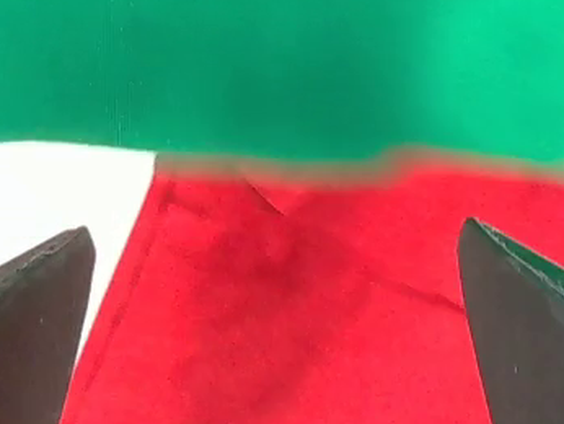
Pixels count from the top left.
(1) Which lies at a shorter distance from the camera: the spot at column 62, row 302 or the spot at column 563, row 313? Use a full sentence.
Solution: Comparing how far the spot at column 62, row 302 and the spot at column 563, row 313 are from the camera, the nearer is the spot at column 563, row 313.
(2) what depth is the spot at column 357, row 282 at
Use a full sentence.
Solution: Measured from the camera, the spot at column 357, row 282 is 37.0 cm away.
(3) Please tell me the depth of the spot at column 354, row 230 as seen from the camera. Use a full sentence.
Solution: Seen from the camera, the spot at column 354, row 230 lies at a depth of 36.1 cm.
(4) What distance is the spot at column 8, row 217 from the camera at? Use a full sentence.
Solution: From the viewpoint of this photo, the spot at column 8, row 217 is 31.8 cm away.
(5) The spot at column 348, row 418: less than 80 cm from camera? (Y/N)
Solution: Y
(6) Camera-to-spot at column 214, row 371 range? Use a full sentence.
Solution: Judging by eye, the spot at column 214, row 371 is 36.3 cm from the camera.
